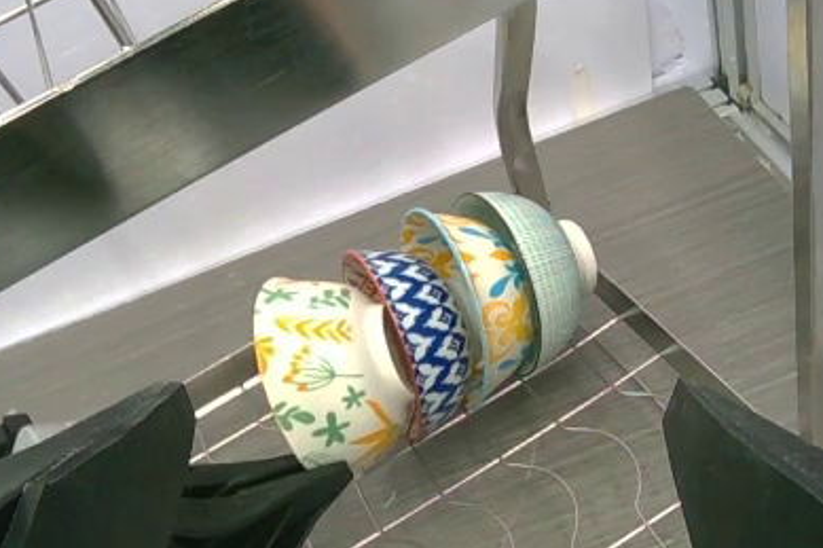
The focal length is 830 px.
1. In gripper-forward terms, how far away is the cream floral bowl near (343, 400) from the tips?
5.7 inches
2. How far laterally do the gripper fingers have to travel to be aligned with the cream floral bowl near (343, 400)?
1.7 inches left
